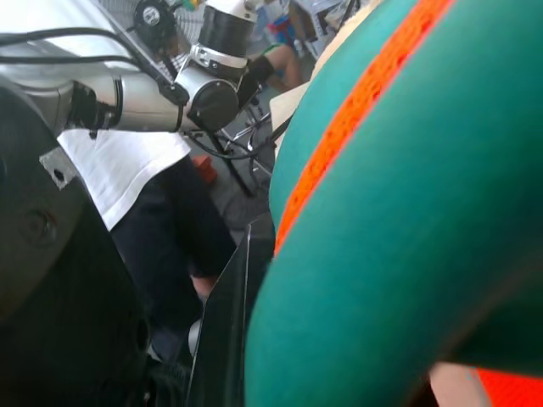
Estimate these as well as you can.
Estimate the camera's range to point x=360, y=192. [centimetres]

Approximately 5.4 centimetres

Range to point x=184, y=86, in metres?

Approximately 0.367 metres

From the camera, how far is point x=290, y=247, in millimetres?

Approximately 63 millimetres

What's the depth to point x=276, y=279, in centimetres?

Approximately 6.4 centimetres

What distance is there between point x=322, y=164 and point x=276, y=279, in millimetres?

Approximately 23 millimetres

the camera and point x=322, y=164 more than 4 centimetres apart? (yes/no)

Yes

